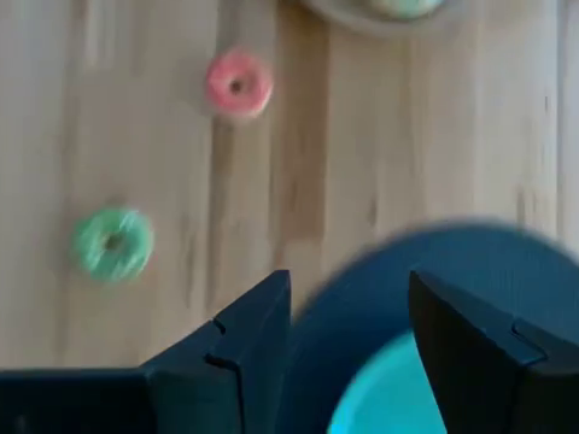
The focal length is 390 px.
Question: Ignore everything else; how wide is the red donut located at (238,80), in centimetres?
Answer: 4.5 cm

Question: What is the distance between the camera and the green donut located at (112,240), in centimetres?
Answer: 25.5 cm

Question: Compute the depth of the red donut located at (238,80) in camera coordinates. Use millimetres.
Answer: 278 mm

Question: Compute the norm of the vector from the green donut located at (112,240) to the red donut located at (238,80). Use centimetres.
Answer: 13.9 cm

